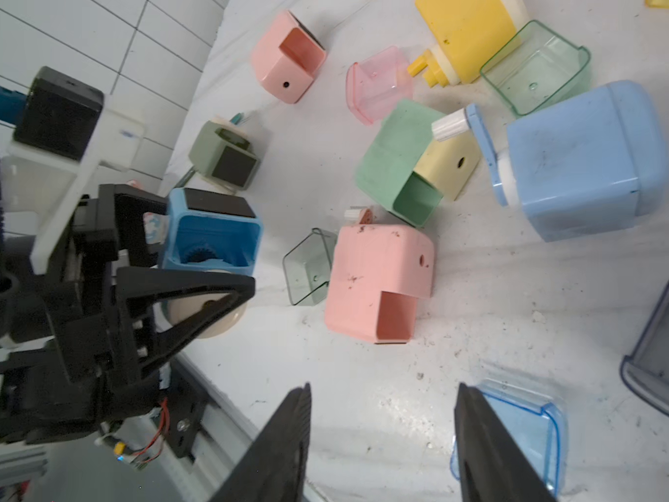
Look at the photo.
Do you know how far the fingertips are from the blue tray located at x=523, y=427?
around 160 mm
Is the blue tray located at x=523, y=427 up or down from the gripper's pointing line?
down
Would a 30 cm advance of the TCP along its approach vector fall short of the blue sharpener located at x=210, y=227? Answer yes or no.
no
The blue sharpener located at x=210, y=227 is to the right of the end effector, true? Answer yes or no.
no
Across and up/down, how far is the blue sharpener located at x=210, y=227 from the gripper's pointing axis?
122 mm to the left, then 22 mm down
